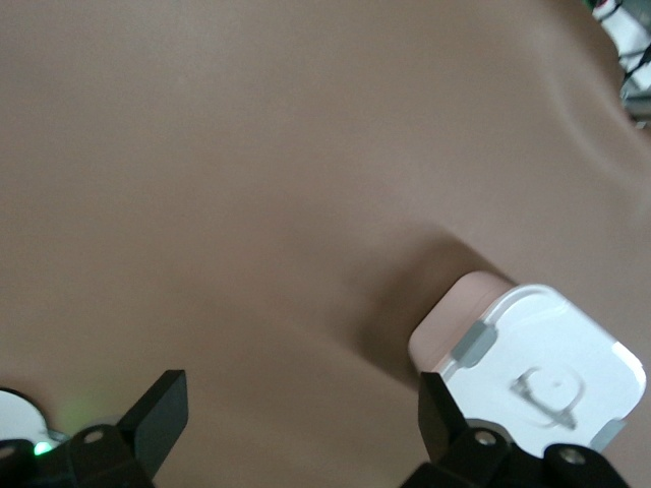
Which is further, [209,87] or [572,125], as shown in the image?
[572,125]

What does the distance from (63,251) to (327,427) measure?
0.499 metres

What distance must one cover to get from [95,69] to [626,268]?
34.99 inches

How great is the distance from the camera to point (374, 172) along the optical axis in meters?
0.582

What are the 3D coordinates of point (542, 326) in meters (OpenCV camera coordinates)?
(0.288, 0.105, 0.527)

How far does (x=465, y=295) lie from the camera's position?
608 mm

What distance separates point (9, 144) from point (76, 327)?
0.264 m

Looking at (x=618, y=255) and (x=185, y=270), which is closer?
(x=185, y=270)

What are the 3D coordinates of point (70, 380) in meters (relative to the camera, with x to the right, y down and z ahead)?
(-0.393, 0.201, 0.595)

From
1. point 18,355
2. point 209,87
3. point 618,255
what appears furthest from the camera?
point 618,255

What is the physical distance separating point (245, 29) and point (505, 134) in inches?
15.73

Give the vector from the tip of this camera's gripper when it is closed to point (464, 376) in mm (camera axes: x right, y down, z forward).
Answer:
(196, 113, 373)

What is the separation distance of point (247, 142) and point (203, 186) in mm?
86

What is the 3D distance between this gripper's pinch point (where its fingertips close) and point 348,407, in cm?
56.0

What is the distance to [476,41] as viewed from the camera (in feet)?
1.818

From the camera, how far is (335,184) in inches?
22.75

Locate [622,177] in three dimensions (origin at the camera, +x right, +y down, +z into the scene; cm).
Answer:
(48.2, -11.7, 64.2)

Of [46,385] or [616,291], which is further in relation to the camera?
[616,291]

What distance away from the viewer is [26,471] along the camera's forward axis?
0.098 meters

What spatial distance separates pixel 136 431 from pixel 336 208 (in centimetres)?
49.1

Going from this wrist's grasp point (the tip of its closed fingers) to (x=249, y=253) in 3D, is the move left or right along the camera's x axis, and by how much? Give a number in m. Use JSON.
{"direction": "left", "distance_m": 0.107}

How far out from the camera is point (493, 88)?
0.574m

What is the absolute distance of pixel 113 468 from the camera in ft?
0.288

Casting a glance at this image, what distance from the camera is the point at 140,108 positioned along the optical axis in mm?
510

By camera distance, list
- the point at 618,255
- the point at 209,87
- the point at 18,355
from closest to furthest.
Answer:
the point at 209,87
the point at 18,355
the point at 618,255

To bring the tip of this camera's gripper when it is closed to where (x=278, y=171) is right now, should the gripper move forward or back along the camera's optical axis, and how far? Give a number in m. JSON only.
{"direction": "forward", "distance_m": 0.396}

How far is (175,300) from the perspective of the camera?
0.586m
